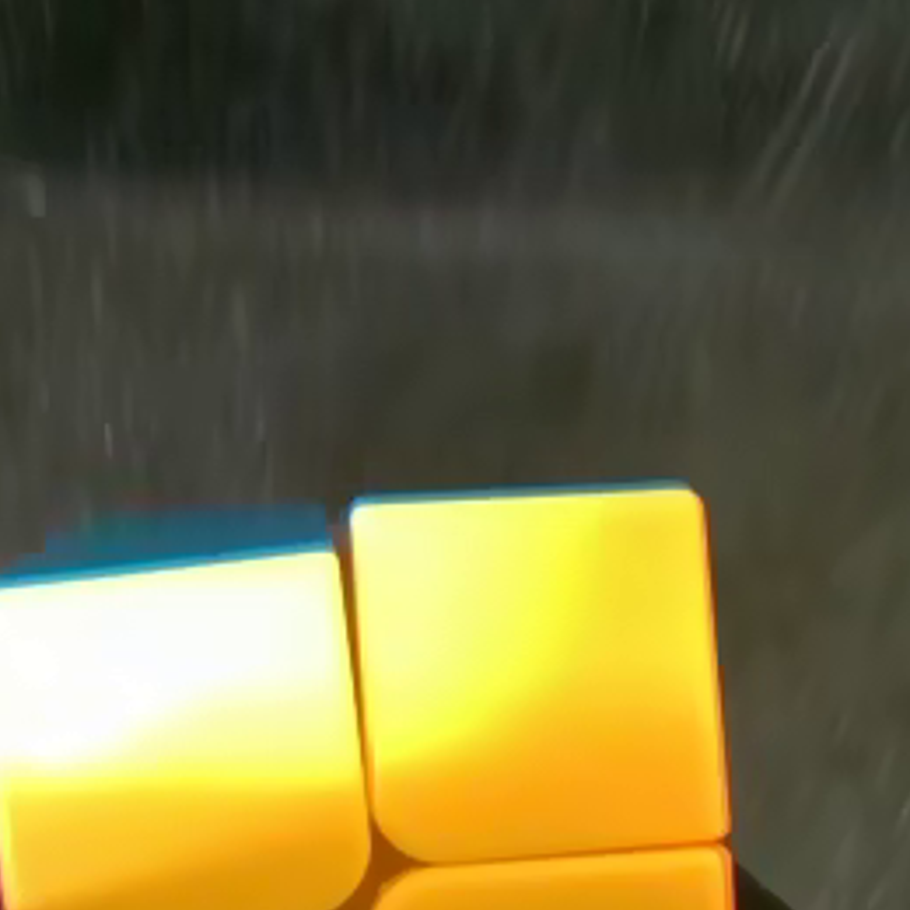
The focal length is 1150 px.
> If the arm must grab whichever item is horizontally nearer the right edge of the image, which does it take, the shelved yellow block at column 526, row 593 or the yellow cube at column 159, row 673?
the shelved yellow block
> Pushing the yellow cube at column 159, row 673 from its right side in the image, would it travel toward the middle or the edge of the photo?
the edge
